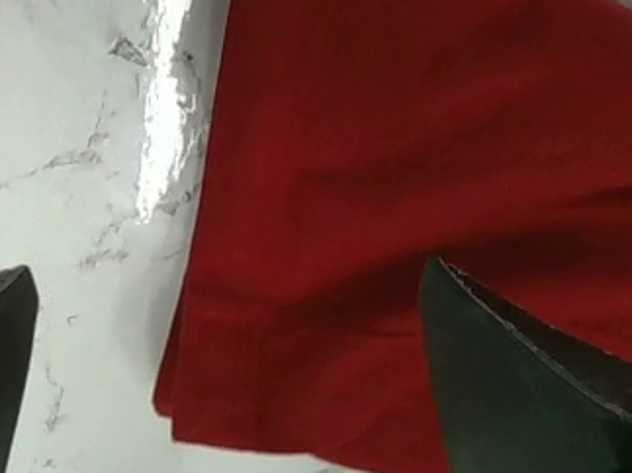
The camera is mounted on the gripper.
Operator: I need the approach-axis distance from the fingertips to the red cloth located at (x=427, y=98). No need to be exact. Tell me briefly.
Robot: 2 inches forward.
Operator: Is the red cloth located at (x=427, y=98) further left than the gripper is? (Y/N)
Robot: N
